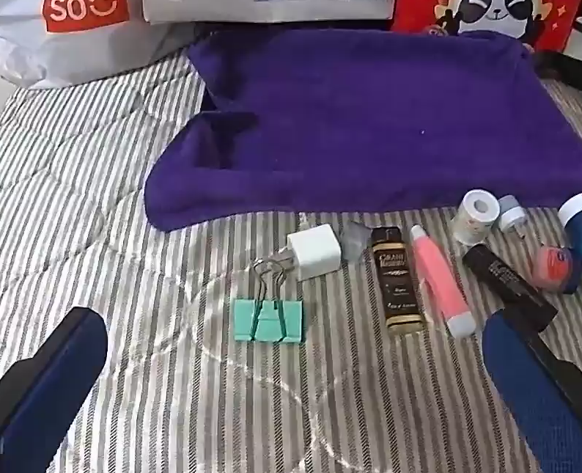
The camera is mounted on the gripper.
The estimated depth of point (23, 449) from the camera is sixty-seven millimetres.
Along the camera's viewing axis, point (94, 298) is two hundred eighty-seven millimetres out.
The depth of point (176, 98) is four hundred seventeen millimetres.
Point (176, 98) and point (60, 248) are one hundred ninety-one millimetres apart.
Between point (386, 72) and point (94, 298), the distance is three hundred forty-six millimetres.
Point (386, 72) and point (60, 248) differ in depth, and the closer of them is point (60, 248).
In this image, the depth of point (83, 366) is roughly ninety-three millimetres.
